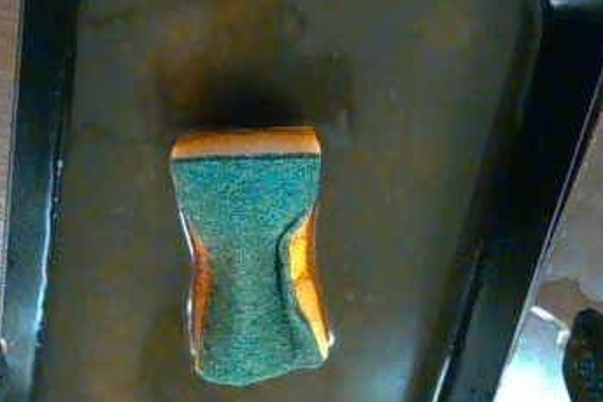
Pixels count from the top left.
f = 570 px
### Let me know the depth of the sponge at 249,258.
I'd estimate 21.0 cm.

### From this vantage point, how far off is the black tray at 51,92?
Maybe 21.5 cm.

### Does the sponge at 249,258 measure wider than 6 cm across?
No

